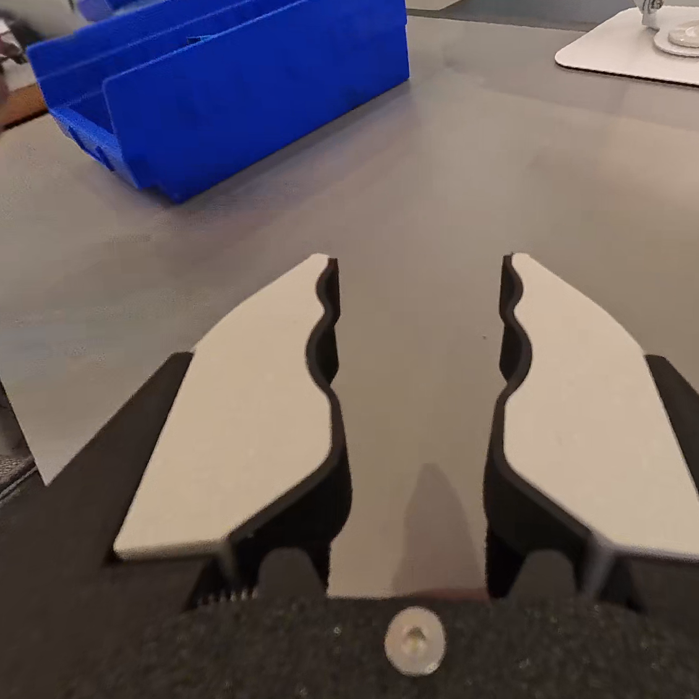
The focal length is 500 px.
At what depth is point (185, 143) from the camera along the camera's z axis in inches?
15.15

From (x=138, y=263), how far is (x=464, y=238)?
0.749 feet

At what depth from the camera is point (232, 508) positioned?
0.233ft

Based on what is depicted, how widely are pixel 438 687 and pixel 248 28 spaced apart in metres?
0.418

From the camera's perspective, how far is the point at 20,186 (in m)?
0.519

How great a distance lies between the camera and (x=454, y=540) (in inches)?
7.21

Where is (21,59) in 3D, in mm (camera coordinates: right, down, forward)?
(-477, -442, 782)

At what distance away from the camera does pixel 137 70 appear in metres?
0.335

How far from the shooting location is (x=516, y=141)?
13.77 inches

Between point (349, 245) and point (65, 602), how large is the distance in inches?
10.72

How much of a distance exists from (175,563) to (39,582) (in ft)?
0.048

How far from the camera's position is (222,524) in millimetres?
69

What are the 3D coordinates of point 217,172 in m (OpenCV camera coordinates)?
(-0.103, -0.148, 0.414)

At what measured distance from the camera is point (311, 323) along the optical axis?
10.1 cm

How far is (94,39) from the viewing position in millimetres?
484

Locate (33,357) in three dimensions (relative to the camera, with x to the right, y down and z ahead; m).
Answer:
(-0.179, 0.000, 0.326)
